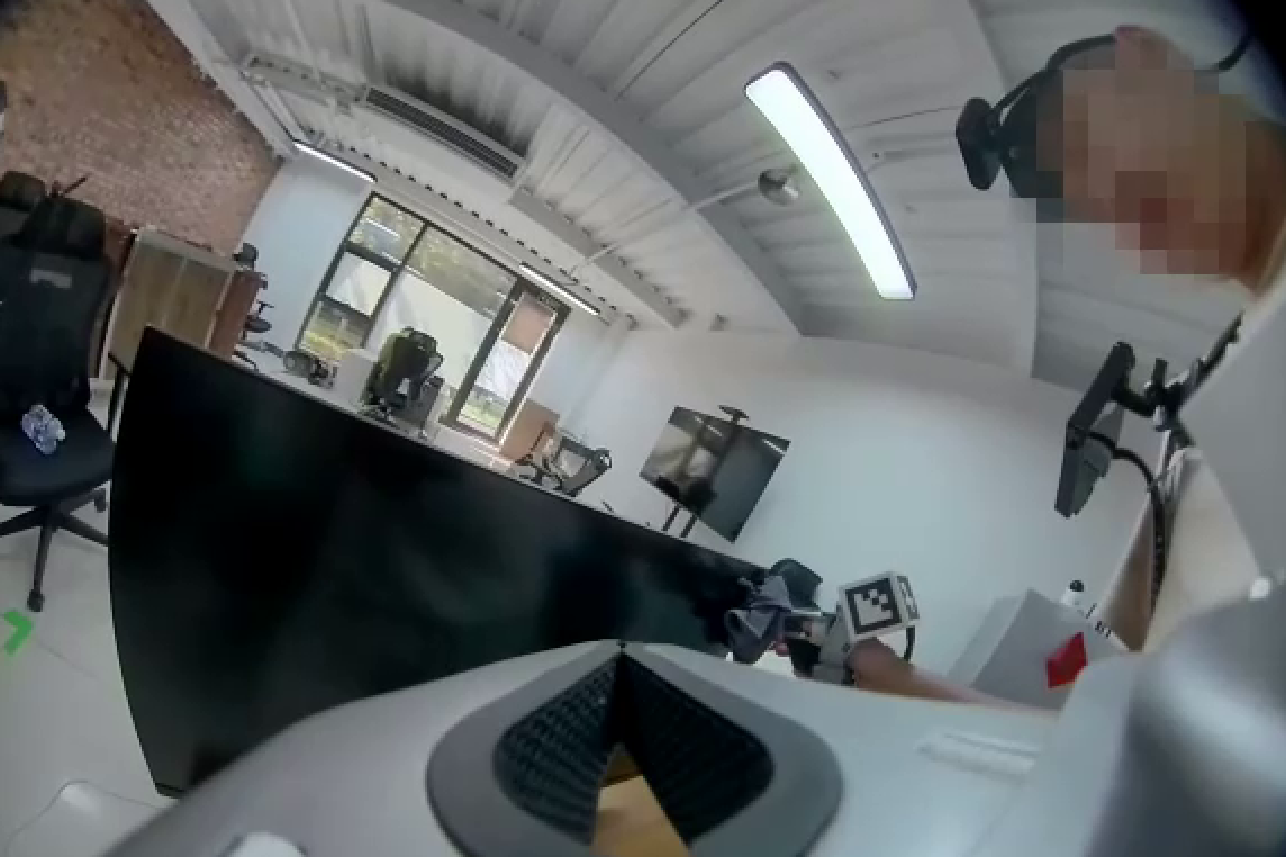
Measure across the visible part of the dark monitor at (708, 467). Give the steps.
Physical size ≈ 66.1 cm
Endpoints: (686, 508), (732, 425)
Size in pixels = sqrt((732 - 686)^2 + (508 - 425)^2) = 95 px
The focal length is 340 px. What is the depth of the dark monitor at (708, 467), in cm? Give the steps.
Depth = focal length * physical size / size in pixels = 340 * 66.1 / 95 = 236.6 cm
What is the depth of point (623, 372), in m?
4.544
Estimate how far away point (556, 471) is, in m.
2.642
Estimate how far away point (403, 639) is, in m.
0.188
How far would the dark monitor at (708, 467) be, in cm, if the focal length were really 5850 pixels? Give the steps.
Depth = focal length * physical size / size in pixels = 5850 * 66.1 / 95 = 4070.4 cm
